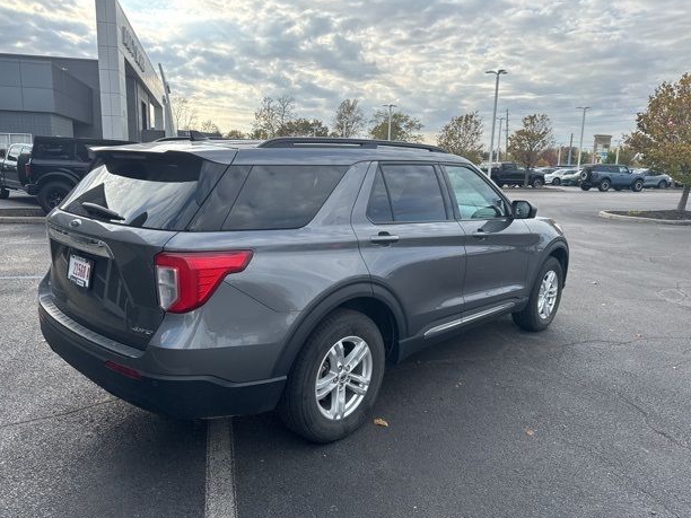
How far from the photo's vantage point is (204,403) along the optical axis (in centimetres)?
261

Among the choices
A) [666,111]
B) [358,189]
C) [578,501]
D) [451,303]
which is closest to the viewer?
[578,501]

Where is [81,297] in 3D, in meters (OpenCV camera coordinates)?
(-1.49, 0.22, 2.96)

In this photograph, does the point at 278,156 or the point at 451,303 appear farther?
the point at 451,303

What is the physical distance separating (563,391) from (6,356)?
4.46 metres

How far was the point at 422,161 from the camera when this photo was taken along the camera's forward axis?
396cm

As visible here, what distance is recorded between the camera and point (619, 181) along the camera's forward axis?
37.0m

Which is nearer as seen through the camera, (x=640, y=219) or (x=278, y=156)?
(x=278, y=156)

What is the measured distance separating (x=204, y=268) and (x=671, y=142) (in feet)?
61.0

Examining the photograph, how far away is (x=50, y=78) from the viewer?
96.6 feet

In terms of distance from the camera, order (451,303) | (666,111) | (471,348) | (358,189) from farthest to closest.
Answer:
1. (666,111)
2. (471,348)
3. (451,303)
4. (358,189)

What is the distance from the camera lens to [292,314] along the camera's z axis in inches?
109

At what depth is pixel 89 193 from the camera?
10.6 ft

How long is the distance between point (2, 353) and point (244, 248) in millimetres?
2997

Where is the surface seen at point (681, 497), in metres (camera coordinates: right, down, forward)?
(1.77, 1.25, 2.80)

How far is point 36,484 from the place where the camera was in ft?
8.84

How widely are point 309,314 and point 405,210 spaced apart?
1.21 metres

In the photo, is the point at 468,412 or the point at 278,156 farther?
the point at 468,412

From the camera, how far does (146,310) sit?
259cm

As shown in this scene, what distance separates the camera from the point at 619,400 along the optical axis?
12.9ft

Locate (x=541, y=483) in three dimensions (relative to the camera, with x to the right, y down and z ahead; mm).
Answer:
(1068, 1225, 2889)

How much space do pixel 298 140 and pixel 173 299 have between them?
1.34m

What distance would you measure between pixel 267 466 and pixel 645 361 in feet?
11.8
